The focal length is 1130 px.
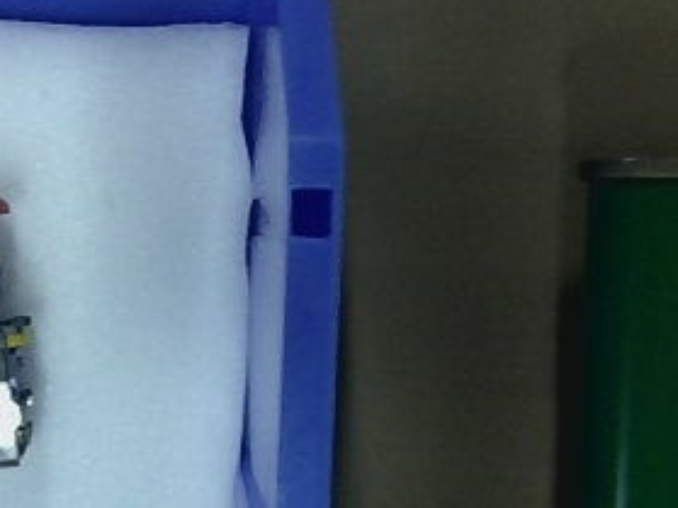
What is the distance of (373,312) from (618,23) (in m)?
0.12

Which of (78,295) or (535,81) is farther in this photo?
(535,81)

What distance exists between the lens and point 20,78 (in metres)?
0.34

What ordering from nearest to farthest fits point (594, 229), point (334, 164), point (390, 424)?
point (334, 164) → point (594, 229) → point (390, 424)

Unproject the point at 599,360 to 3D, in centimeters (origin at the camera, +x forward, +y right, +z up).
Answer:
(32.7, 7.2, -3.0)

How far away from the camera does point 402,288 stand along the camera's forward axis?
383 mm

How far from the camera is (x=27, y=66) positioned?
0.34 m

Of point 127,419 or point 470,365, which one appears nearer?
point 127,419

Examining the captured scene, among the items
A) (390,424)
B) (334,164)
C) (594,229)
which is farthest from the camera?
(390,424)

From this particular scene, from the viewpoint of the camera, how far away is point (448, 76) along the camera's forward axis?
0.38 metres

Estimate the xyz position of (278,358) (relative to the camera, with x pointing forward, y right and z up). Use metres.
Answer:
(0.248, -0.013, -0.023)

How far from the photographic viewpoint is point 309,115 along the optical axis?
0.25m

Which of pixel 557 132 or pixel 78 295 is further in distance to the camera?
pixel 557 132

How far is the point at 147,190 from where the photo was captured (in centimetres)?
34.3

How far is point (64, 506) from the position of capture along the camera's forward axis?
342mm

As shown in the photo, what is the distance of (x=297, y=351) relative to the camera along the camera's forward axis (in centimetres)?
24.2

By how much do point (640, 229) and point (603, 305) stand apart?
0.02m

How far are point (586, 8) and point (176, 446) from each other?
0.637 feet

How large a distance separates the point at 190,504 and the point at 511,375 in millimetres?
118

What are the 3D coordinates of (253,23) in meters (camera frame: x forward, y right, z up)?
(0.337, -0.025, 0.067)

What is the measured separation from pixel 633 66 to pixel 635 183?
83mm

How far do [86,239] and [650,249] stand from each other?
16.2cm

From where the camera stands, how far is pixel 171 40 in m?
0.34
